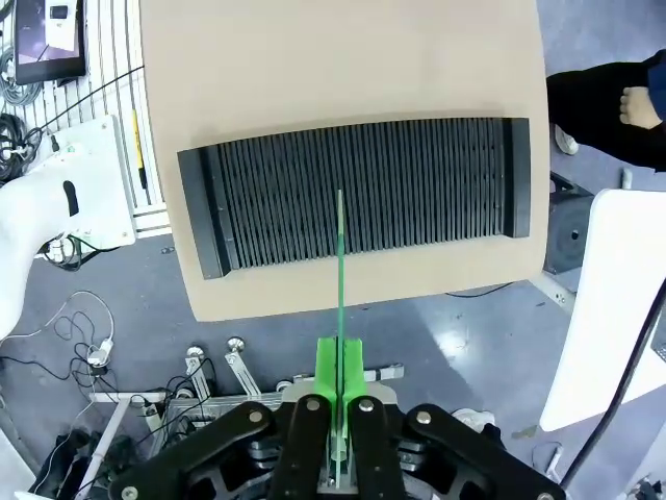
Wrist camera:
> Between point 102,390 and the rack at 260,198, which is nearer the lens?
the rack at 260,198
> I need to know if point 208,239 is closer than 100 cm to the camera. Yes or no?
yes
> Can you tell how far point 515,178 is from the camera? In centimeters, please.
approximately 48.2 cm
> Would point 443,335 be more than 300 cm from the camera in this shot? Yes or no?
no
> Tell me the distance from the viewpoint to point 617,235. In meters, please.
approximately 0.587 m
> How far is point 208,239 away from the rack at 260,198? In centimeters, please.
approximately 8.9 cm
